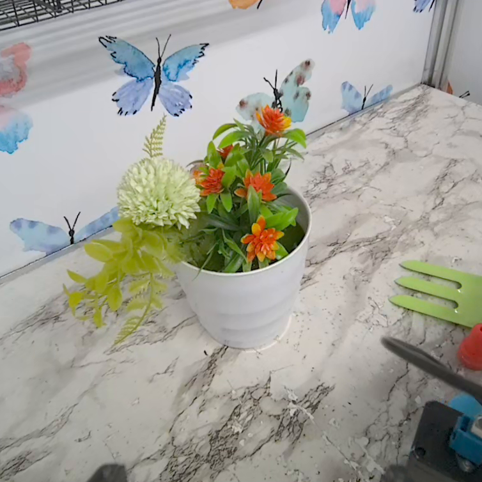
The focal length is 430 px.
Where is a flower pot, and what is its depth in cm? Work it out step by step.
Position in the image: (241, 305)
Edges: (199, 321), (307, 245)
Size in the image = √((307 - 199)² + (321 - 245)²) = 132 px
Physical size ≈ 11.7 cm
Depth = focal length × physical size / size in the image = 430 × 11.7 / 132 = 38.1 cm
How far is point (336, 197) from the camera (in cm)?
57.1
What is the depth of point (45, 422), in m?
0.37
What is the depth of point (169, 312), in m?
0.45
